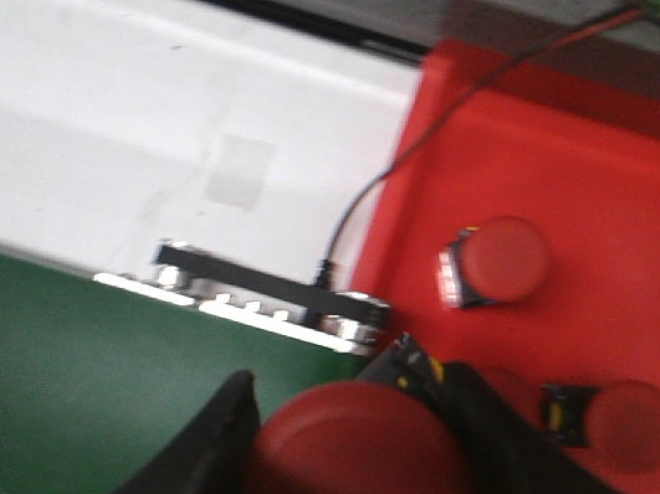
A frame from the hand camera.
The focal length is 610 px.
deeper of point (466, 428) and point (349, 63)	point (349, 63)
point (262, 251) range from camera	0.342 metres
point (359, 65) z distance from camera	0.357 metres
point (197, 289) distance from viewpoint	0.294 metres
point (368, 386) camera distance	0.104 metres
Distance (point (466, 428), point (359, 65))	0.296 metres
